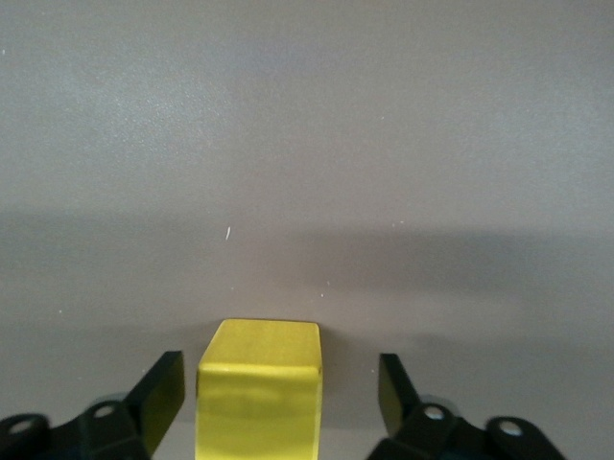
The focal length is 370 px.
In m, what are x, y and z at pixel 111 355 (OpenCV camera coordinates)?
(-0.104, 0.065, 0.195)

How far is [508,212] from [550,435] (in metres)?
0.12

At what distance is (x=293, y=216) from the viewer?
0.18 meters

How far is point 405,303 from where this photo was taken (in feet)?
0.62

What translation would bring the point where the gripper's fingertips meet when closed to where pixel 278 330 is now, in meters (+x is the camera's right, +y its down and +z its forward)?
(-0.004, -0.011, 0.018)

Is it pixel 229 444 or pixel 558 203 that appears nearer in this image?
pixel 229 444

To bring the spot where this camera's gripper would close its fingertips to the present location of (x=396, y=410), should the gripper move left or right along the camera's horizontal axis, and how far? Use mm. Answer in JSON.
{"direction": "right", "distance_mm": 39}

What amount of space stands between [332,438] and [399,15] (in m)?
0.22

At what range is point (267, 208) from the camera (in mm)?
183

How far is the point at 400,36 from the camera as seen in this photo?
6.75 inches

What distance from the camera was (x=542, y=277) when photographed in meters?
0.19

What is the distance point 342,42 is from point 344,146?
0.156ft

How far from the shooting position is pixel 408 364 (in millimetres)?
194

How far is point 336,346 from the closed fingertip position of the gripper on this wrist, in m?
0.04

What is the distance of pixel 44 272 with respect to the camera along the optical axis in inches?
7.42

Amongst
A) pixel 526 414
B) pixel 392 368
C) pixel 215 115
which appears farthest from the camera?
pixel 526 414

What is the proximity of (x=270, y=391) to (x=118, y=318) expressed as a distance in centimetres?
9.7

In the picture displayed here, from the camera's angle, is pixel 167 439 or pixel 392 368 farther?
pixel 167 439

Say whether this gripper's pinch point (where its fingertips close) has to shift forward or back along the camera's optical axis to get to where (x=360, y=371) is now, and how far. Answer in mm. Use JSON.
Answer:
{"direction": "forward", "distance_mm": 31}

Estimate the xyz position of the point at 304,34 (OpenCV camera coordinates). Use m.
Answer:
(-0.002, -0.092, 0.172)

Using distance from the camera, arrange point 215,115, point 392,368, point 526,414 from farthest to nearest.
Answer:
point 526,414, point 215,115, point 392,368

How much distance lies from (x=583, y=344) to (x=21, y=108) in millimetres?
306

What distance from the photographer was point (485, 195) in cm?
18.1

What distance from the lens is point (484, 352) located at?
193 millimetres

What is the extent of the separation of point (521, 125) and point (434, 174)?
0.156ft

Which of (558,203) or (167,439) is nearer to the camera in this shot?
(558,203)

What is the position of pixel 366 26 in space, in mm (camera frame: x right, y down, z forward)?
(26, -95, 171)
